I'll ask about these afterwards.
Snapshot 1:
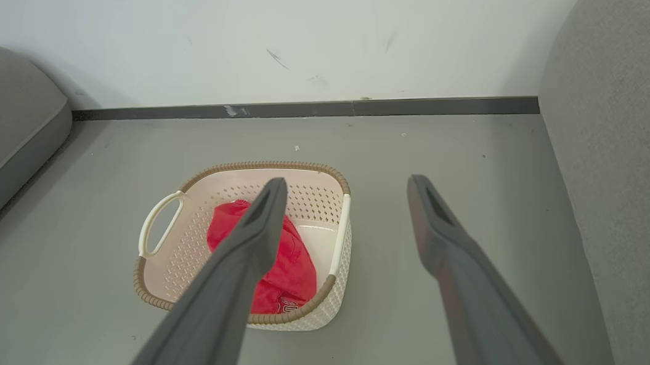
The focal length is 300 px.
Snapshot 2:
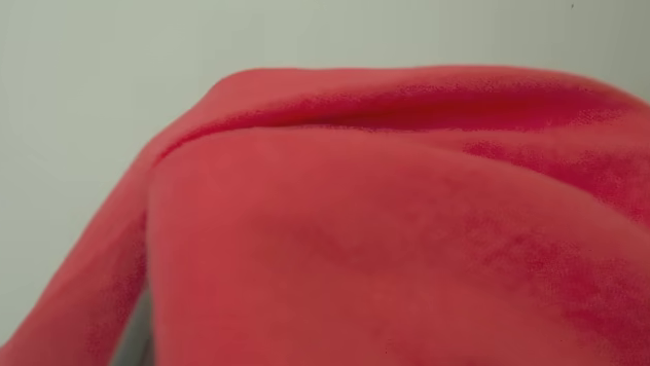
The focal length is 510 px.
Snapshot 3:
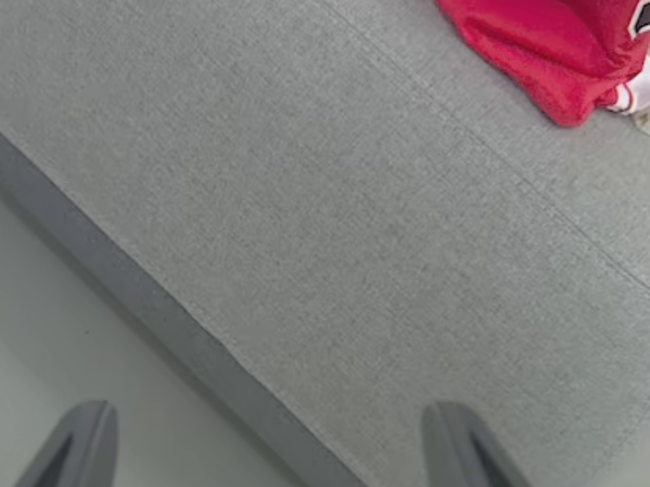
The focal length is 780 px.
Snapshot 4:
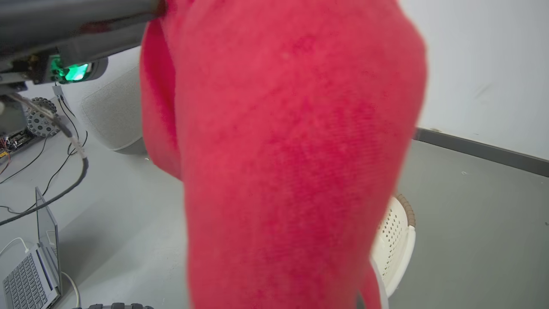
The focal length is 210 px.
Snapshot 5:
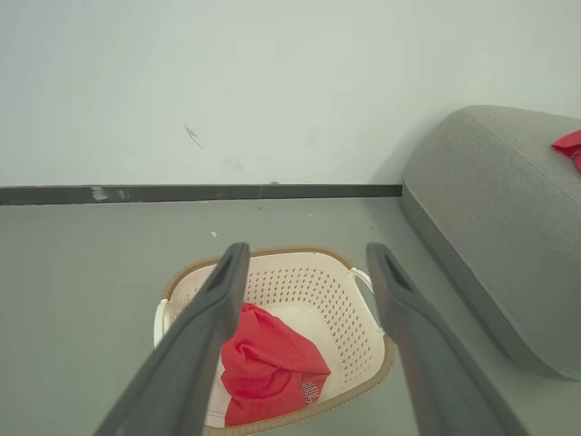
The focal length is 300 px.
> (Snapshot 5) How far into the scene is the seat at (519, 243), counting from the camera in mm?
474
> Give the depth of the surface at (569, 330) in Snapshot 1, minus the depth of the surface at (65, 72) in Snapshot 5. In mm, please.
-89
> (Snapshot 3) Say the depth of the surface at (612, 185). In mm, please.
429
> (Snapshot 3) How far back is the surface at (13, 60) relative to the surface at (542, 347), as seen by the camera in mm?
118
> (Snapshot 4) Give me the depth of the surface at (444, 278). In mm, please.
381
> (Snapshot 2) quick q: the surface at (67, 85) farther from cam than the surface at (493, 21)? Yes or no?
No
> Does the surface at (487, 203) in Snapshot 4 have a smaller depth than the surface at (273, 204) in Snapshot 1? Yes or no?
No
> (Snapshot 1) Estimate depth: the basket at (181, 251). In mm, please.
477
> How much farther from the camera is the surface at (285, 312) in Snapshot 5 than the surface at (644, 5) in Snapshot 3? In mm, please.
114
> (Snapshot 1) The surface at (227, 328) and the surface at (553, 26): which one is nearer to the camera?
surface at (227, 328)
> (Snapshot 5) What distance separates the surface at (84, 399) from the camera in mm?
414
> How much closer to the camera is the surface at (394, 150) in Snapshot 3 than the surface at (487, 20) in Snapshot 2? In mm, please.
246
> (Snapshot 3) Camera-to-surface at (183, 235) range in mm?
506
